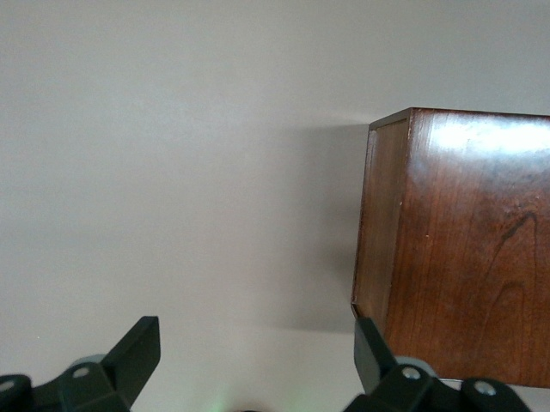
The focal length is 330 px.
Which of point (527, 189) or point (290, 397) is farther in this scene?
point (290, 397)

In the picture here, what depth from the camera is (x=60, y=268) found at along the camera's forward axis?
2.152 feet

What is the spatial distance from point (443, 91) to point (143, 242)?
0.62 metres

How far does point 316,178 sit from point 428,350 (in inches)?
12.86

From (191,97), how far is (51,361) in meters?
0.61

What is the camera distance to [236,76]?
58.9cm

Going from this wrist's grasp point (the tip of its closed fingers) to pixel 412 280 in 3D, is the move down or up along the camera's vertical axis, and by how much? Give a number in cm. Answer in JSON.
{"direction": "down", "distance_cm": 2.6}

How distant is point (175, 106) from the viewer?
0.60 metres

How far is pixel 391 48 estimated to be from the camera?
572 millimetres

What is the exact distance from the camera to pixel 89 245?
0.65 meters

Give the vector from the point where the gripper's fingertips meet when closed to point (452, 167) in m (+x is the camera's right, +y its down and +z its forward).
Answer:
(0.218, -0.112, 0.229)

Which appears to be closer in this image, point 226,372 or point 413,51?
point 413,51

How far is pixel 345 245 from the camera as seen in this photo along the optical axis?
2.061 ft

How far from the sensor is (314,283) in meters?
0.64

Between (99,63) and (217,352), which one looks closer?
(99,63)

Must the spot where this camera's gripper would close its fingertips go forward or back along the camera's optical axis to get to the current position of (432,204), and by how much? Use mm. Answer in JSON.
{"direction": "forward", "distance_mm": 236}

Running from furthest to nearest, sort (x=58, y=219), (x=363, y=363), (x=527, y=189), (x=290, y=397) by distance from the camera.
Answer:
(x=290, y=397)
(x=58, y=219)
(x=527, y=189)
(x=363, y=363)

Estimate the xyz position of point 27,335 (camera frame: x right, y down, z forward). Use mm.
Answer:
(-515, 259, 680)

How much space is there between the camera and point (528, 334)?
41.9 centimetres

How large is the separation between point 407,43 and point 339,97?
14.6cm

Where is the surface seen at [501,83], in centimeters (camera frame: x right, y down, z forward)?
(39.0, -22.0, 57.5)

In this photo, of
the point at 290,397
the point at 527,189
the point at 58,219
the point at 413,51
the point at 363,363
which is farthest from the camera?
the point at 290,397

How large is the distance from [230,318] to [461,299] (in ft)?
1.37

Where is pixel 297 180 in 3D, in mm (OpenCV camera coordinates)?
(37, -53, 613)

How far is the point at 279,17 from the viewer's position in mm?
571

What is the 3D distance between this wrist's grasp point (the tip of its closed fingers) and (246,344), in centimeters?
54.8

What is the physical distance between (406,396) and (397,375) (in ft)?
0.04
